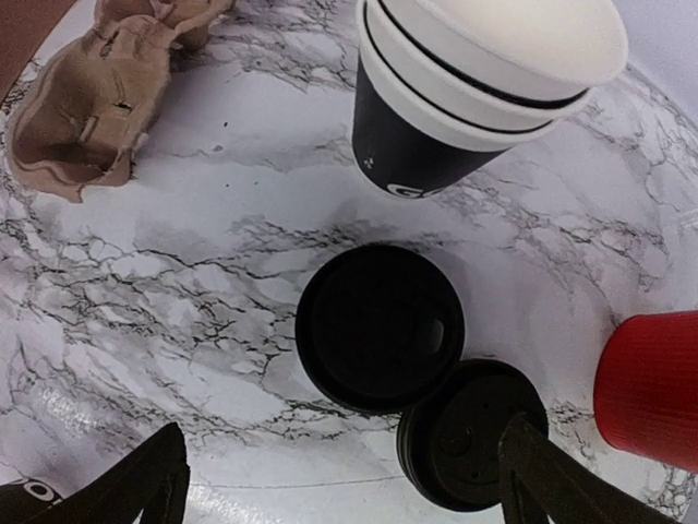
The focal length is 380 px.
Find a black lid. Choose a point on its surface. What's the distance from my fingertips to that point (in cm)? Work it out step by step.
Where the fingertips would meet: at (344, 450), depth ≈ 9.4 cm
Black lid: at (382, 324), depth ≈ 17.8 cm
Ahead = object depth - fingertip depth = 17.8 - 9.4 = 8.4 cm
Right of the fingertips ≈ 1.9 cm
Down from the fingertips ≈ -2.0 cm
Straight-line distance = sqrt(ahead^2 + right^2 + down^2) = sqrt(8.4^2 + 1.9^2 + (-2.0)^2) = 8.8 cm
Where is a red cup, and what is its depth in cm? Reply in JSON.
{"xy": [646, 390], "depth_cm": 16.7}
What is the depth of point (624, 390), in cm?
18.6
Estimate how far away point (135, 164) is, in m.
0.206
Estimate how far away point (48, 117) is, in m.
0.173
